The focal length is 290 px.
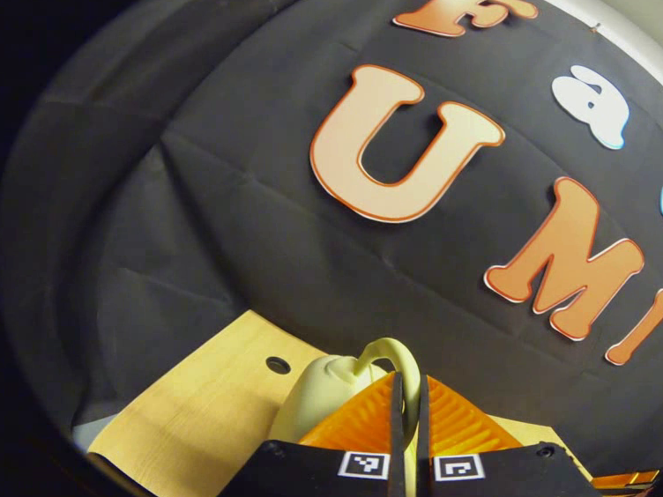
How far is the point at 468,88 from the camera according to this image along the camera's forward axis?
44.9cm

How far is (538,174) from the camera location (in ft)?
1.502

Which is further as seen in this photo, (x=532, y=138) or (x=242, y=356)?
(x=242, y=356)

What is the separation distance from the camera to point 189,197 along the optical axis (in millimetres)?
668

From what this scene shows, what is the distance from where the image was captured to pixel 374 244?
597mm

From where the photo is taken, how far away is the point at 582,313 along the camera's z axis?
475 mm

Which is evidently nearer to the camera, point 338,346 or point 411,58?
point 411,58

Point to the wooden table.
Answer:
[201,416]

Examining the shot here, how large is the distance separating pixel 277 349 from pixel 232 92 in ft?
2.455

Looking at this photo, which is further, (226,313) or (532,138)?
(226,313)

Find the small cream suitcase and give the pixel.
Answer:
[321, 395]

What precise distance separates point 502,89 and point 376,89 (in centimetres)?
27.1

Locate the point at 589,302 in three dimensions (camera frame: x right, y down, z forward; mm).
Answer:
(618, 156, 464)

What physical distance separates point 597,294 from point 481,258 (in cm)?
34.5

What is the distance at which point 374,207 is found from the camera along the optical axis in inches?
22.34

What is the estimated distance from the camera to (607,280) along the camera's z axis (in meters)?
0.435

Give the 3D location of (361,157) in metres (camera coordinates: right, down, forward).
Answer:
(0.054, -0.212, 0.551)

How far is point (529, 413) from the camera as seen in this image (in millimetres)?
623

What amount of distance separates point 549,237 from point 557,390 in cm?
61.4
